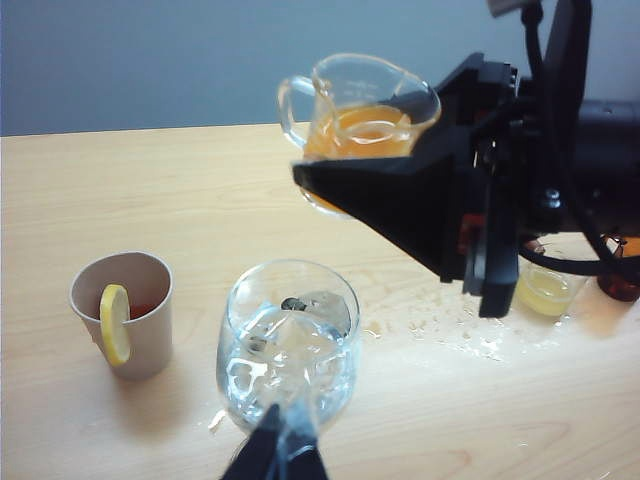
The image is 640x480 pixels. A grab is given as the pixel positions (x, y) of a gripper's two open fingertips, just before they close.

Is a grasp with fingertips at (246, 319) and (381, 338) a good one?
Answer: No

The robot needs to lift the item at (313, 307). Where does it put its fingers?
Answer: [[219, 327], [356, 347]]

